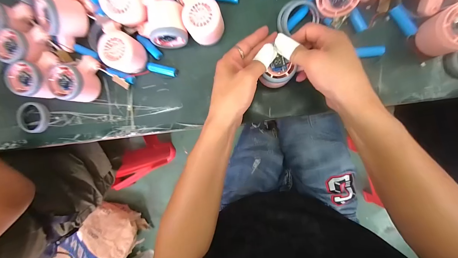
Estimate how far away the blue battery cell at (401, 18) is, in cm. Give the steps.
Endpoints: (393, 7), (415, 34)
True span ≈ 5.3 cm
Span in pixels = √((415 − 393)² + (34 − 7)²) = 35 px
Focal length ≈ 200 px
Depth = focal length × true span ÷ span in pixels = 200 × 5.3 ÷ 35 = 30.3 cm
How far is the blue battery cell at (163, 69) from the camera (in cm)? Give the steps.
Endpoints: (146, 65), (176, 73)
True span ≈ 5.5 cm
Span in pixels = √((176 − 146)² + (73 − 65)²) = 31 px
Depth = focal length × true span ÷ span in pixels = 200 × 5.5 ÷ 31 = 35.5 cm
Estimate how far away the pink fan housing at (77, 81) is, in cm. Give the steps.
Endpoints: (47, 82), (101, 82)
True span ≈ 9.3 cm
Span in pixels = 101 − 47 = 54 px
Depth = focal length × true span ÷ span in pixels = 200 × 9.3 ÷ 54 = 34.4 cm
